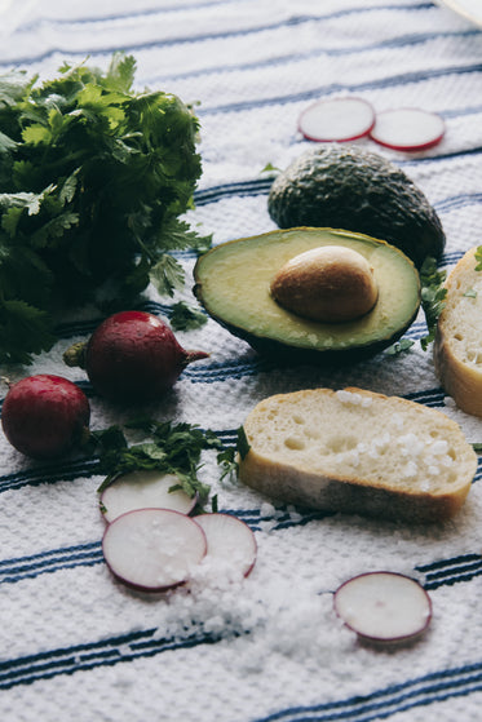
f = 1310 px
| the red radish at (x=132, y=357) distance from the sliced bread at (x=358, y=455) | 11.1 cm |
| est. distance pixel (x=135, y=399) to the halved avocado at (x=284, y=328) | 7.5 cm |
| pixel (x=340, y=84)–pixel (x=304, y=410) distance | 32.9 cm |
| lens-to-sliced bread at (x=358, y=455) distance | 54.5 cm |
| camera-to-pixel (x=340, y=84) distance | 83.4 cm |
